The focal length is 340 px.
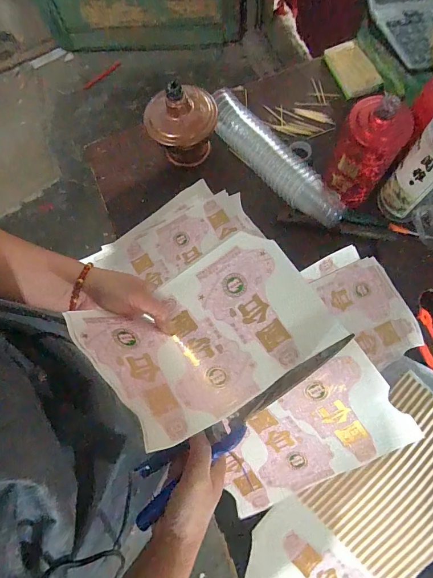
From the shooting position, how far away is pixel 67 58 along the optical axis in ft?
4.918

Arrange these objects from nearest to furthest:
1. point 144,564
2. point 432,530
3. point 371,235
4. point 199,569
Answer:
point 144,564 < point 432,530 < point 371,235 < point 199,569

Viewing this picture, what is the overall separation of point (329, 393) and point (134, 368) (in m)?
0.218

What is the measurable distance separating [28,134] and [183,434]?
1.763m

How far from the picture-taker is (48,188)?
1.402m

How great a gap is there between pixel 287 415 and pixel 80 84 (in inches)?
67.52

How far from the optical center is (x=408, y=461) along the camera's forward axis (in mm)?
455

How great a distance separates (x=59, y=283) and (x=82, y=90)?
5.073 feet

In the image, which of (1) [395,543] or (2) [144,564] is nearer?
(2) [144,564]

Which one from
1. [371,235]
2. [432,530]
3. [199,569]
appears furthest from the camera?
[199,569]

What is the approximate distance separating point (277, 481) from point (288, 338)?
0.199 metres

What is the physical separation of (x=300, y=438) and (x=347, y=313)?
20.4 cm

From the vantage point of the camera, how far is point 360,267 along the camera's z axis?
53.1cm

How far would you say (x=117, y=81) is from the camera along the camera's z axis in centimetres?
154.5

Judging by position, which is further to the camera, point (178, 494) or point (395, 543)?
point (395, 543)

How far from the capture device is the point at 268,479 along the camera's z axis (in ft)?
1.452

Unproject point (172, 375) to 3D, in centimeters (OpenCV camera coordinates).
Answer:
(-4.5, 8.9, 35.1)

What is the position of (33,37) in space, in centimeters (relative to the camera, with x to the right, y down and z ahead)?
(-74.5, -102.4, 139.4)

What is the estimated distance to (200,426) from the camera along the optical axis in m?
0.324

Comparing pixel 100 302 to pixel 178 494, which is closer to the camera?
pixel 178 494

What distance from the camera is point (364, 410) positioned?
0.386m

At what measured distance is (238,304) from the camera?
400mm

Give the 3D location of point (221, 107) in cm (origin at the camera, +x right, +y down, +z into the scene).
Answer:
(0.9, -31.8, 59.8)
